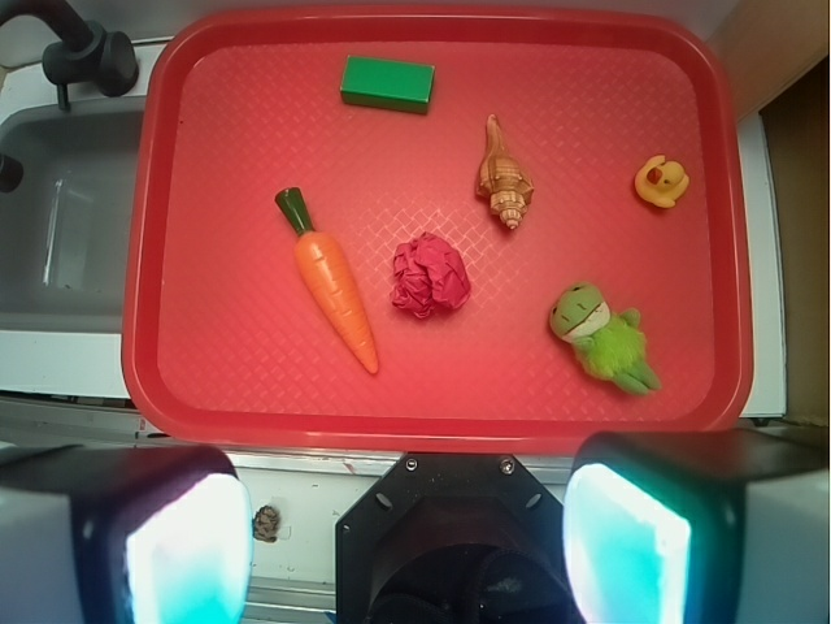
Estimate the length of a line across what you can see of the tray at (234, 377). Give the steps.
Real size ≈ 41.5 cm
Edge pixels: (133, 223), (745, 235)
Size in pixels = √((745 - 133)² + (235 - 223)²) = 612 px
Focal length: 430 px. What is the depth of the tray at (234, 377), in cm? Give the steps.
Distance from the camera = focal length × real size / size in pixels = 430 × 41.5 / 612 = 29.2 cm
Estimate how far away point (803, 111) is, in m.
0.256
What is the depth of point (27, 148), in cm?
32.6
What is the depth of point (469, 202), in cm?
29.2
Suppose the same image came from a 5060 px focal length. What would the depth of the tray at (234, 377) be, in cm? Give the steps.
Distance from the camera = focal length × real size / size in pixels = 5060 × 41.5 / 612 = 343.1 cm
